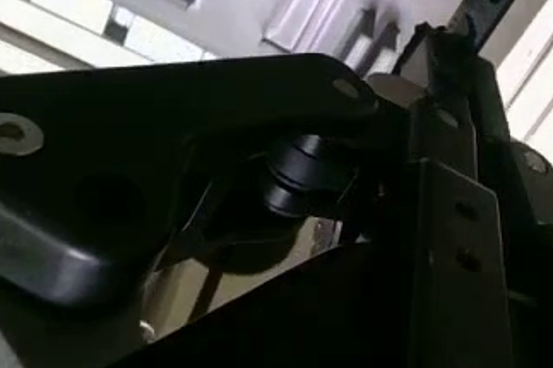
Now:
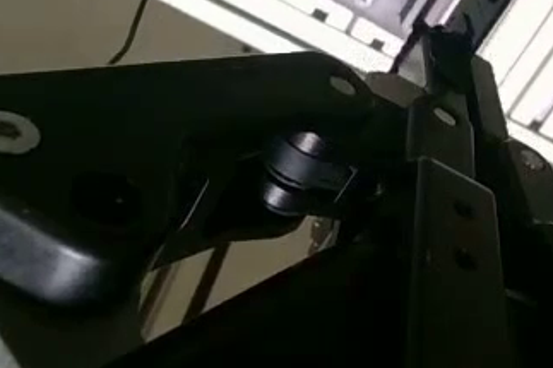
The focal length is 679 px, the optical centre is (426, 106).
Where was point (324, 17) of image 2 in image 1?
hidden
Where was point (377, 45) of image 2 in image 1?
hidden
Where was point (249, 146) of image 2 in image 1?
on the gripper
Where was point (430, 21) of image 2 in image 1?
hidden
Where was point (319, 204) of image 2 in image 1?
on the gripper
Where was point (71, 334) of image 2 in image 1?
on the gripper
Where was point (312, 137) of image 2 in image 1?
moved
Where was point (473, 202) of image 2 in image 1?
on the gripper
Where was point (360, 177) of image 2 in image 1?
on the gripper
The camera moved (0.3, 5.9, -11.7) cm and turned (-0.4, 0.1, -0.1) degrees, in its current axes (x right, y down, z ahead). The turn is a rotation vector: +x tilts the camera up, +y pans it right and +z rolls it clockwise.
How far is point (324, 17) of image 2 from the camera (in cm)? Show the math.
Match in image 1: hidden, so can't triangulate
Depth by eye ~ 42.1 cm
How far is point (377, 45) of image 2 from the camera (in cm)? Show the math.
Match in image 1: hidden, so can't triangulate
Depth by eye ~ 42.9 cm
